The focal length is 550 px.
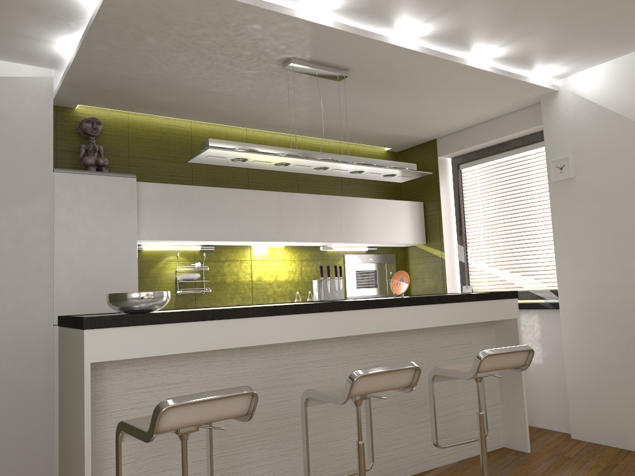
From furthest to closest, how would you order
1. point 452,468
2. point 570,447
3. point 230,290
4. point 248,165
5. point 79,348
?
point 230,290 > point 570,447 > point 452,468 > point 248,165 > point 79,348

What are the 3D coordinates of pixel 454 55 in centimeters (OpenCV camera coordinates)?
(93, -124, 375)

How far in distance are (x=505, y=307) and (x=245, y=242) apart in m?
2.08

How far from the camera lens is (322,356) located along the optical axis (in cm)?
324

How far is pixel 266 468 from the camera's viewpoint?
9.71 feet

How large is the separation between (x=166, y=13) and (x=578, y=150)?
10.1 ft

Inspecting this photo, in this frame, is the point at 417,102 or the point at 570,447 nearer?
the point at 570,447

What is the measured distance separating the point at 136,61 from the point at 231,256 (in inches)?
73.8

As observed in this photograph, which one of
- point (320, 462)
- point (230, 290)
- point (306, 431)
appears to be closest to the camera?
point (306, 431)

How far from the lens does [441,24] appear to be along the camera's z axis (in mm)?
3294

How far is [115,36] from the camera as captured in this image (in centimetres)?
307

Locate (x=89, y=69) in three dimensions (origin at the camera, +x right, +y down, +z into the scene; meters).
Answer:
(-1.44, -1.07, 3.48)

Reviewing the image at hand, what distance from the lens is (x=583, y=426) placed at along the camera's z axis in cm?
409

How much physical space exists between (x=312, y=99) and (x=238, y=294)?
175cm

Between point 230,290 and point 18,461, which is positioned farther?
point 230,290

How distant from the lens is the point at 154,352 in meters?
2.50

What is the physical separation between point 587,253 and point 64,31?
381 cm

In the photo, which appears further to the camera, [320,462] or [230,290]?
[230,290]

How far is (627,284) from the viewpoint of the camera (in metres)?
3.84

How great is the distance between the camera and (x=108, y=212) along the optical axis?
3760 mm

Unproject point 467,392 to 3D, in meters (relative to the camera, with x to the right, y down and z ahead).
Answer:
(1.06, 1.09, 3.88)

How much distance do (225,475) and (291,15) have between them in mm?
2441

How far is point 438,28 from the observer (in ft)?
11.0
